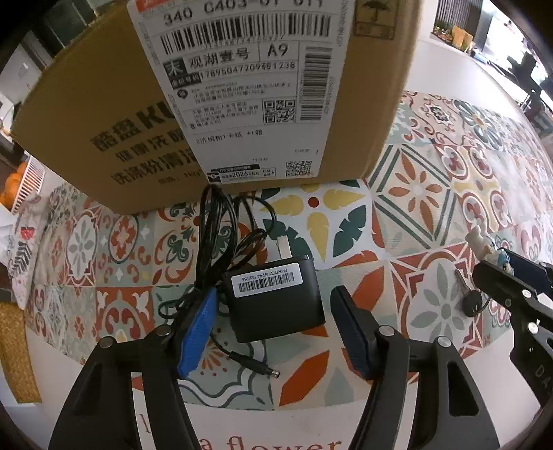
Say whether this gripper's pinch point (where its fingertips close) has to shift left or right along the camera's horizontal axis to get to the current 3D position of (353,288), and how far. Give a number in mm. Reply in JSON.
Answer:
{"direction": "right", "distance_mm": 53}

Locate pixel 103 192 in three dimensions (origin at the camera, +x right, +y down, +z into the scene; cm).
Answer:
(-13.6, -3.4, 12.7)

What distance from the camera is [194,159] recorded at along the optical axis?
0.111m

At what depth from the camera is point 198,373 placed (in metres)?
0.129

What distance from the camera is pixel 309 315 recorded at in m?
0.108

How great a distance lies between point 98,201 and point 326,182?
7.70 inches

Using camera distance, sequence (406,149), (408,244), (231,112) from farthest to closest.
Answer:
(406,149) > (408,244) > (231,112)

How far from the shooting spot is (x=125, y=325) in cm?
14.7

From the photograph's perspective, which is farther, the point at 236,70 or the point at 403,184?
the point at 403,184

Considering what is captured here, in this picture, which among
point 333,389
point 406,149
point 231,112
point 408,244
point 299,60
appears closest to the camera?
point 299,60

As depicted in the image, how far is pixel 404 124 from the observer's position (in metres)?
0.166

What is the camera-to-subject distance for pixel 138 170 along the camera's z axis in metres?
0.112

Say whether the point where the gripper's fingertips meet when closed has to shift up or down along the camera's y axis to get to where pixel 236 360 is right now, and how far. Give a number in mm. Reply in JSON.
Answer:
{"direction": "down", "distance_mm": 47}

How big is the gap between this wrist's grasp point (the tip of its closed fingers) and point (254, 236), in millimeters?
42

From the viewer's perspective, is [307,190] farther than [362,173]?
Yes

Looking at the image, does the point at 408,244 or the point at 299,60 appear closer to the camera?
the point at 299,60

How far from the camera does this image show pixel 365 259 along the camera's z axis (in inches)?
5.39

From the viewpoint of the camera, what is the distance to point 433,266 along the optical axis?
0.414 ft

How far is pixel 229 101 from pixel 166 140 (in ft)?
0.136

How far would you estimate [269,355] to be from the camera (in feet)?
0.418

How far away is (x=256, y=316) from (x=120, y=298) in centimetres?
14.5

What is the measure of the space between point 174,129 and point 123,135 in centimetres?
3.0

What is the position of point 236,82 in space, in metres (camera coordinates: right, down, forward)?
(-0.015, -0.059, 0.067)

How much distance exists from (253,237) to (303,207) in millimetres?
43

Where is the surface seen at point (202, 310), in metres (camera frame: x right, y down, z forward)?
(-0.034, 0.036, 0.093)

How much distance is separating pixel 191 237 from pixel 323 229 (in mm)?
101

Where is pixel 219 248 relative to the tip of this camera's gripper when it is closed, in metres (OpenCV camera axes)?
(-0.041, -0.025, 0.024)
